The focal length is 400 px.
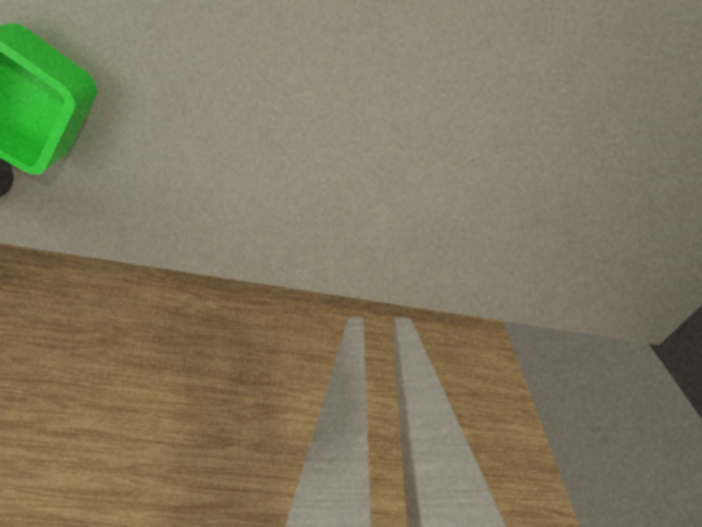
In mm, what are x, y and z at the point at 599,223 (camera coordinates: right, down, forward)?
(268, -44, 432)

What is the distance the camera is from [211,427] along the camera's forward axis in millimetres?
674

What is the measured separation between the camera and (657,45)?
12.73 inches

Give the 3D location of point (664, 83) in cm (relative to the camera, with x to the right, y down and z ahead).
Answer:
(26.7, -15.3, 34.1)

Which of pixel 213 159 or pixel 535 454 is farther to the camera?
pixel 535 454

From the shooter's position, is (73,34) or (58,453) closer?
(73,34)

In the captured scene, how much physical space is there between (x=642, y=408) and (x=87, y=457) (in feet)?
7.786

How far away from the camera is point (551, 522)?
667mm

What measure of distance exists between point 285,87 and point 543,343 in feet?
5.546

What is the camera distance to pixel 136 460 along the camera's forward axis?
0.613 m

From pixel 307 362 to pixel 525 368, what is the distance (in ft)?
4.480

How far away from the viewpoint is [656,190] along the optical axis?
1.331 ft

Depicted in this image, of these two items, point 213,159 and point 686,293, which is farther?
point 686,293

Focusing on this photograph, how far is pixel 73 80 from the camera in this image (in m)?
0.325

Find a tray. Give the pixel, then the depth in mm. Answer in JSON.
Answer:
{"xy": [37, 100], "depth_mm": 355}

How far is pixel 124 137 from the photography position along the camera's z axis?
37.9 cm

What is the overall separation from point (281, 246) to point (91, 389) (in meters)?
0.487

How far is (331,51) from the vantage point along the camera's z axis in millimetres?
329
